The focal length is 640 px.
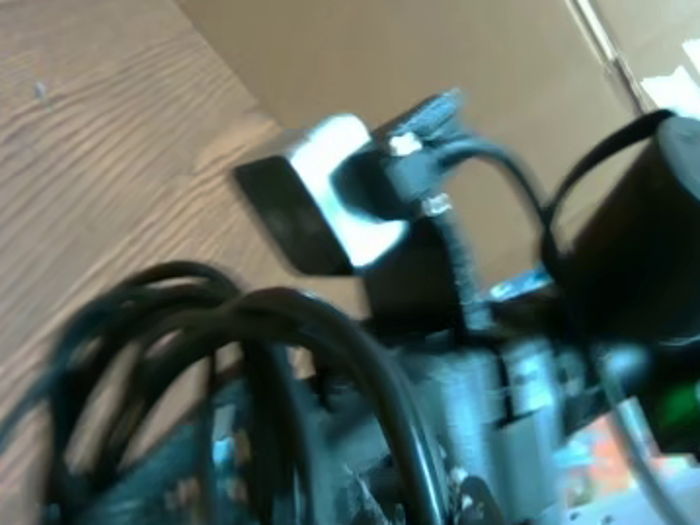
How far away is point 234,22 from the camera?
0.88m

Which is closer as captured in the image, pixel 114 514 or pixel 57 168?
pixel 114 514

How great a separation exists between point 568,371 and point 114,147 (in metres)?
0.53

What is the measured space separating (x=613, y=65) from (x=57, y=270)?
720 millimetres

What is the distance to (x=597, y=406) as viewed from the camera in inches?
8.56

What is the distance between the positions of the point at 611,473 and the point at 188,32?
1.08 m

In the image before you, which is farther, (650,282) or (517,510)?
(650,282)

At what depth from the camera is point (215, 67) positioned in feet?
2.85

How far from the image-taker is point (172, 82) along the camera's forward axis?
2.492 ft

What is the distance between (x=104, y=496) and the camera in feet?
0.56

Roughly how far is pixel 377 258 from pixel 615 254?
0.259 feet

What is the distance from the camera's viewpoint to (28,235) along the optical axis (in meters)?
0.49

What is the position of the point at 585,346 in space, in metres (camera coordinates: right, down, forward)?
(0.083, 0.029, 0.213)

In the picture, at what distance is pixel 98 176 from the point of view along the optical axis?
58.4 cm

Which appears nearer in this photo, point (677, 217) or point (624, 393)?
point (677, 217)

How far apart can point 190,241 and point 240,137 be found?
0.23 metres

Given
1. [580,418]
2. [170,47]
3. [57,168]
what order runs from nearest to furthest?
[580,418] → [57,168] → [170,47]

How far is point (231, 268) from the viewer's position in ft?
2.19

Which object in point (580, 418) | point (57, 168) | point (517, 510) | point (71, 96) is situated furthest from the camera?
point (71, 96)

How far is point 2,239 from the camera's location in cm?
47.5

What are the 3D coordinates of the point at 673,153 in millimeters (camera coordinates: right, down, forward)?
(96, -33, 177)

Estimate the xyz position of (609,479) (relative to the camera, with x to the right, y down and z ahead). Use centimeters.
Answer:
(52.1, 43.7, 120.3)

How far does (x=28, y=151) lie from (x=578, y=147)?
68.5 cm
